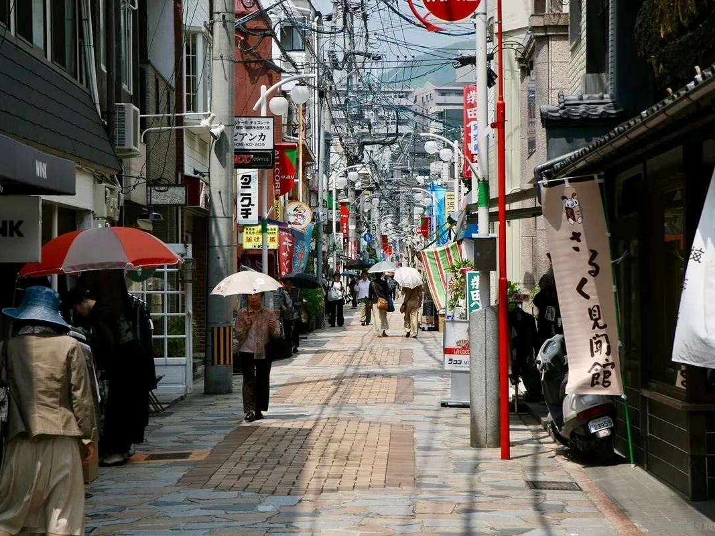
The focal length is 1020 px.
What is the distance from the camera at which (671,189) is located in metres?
9.28

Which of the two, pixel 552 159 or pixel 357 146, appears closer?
pixel 552 159

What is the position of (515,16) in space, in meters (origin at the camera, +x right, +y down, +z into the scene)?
(4.11, -6.54, 26.56)

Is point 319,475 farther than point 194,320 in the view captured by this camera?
No

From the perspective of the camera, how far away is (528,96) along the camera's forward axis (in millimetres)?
23830

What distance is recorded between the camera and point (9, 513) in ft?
21.3

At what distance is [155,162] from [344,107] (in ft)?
62.6

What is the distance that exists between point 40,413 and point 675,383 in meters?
5.58

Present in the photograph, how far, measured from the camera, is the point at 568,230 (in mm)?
9914

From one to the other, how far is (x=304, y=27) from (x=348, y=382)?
879 cm

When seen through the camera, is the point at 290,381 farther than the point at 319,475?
Yes

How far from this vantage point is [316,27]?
31.6 metres

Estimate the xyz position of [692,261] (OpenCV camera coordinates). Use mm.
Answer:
(2173, -41, 6607)

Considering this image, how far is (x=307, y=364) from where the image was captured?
2385 centimetres

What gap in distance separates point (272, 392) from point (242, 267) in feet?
17.7

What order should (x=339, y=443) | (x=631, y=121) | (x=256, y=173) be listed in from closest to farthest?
1. (x=631, y=121)
2. (x=339, y=443)
3. (x=256, y=173)

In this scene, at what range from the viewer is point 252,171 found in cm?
2202

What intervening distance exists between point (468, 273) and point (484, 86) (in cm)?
300

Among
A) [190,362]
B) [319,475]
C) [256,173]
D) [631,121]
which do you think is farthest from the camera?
[256,173]

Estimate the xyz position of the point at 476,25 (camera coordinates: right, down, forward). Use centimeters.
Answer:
(139, -282, 1192)

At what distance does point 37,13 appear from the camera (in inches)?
548

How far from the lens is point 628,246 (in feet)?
35.8

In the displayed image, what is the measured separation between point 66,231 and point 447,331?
587 cm
